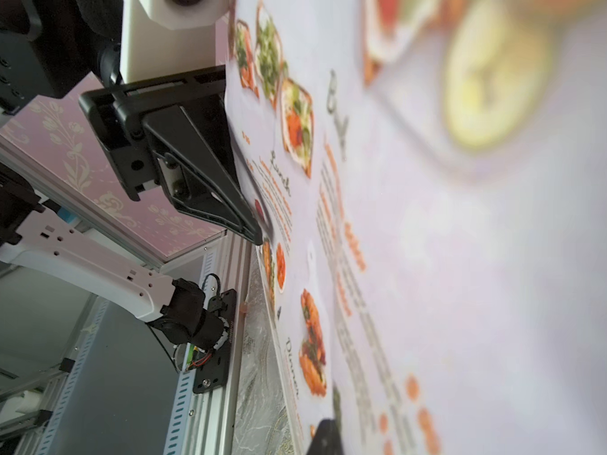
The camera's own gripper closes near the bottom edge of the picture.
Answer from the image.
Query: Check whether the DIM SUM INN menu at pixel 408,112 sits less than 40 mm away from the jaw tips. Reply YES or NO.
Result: NO
